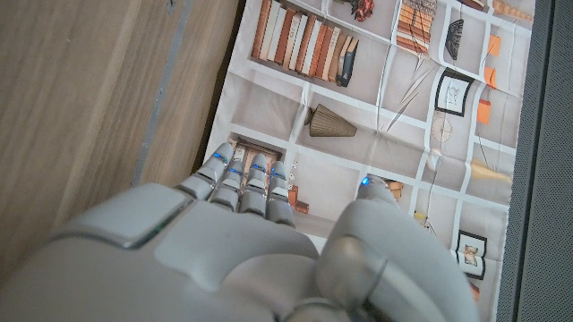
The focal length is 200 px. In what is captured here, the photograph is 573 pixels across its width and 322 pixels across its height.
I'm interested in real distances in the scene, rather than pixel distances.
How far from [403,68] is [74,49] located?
2.099 ft

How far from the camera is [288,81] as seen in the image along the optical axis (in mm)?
482

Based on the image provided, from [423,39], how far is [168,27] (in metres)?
0.638

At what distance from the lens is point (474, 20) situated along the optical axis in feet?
1.924

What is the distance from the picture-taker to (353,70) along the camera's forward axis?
1.693 ft

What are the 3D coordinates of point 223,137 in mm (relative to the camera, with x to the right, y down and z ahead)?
(-134, -60, 450)

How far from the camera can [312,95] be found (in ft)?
1.605

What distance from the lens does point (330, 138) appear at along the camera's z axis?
50.9 centimetres

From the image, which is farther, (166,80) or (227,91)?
(227,91)

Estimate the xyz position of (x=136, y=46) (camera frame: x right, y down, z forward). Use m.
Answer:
(-0.132, -0.100, 0.179)

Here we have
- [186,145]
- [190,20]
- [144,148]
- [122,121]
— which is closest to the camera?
[122,121]

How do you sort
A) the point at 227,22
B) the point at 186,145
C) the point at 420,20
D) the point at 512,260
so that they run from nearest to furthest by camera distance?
1. the point at 186,145
2. the point at 227,22
3. the point at 420,20
4. the point at 512,260

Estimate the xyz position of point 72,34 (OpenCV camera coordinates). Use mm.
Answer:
(-130, -75, 123)

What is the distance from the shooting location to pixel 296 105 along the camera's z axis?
47.9cm

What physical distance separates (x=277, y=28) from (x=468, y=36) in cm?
56.8

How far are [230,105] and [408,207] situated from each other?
0.518 metres

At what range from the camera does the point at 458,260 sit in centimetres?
53.8

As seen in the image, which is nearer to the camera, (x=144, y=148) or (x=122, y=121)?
(x=122, y=121)

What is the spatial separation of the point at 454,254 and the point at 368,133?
1.270 ft

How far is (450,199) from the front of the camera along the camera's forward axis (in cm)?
54.9

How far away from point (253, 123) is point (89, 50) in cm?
34.1

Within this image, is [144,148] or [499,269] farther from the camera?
[499,269]

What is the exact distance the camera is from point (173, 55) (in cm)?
24.4
